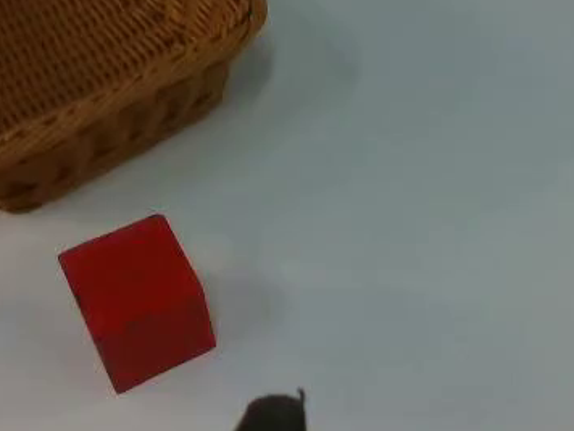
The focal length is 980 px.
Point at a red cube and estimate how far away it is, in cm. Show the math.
Pixel: (131, 278)
Edges: (112, 232), (170, 367)
Apparent size = sqrt((170 - 112)^2 + (367 - 232)^2) = 147 px
Real size: about 6.5 cm
Distance from the camera = focal length * real size / apparent size = 980 * 6.5 / 147 = 43.3 cm
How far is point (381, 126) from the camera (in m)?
0.537
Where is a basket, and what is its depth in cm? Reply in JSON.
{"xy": [37, 20], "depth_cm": 58.8}
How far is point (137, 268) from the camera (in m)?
0.420
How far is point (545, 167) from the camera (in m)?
0.515
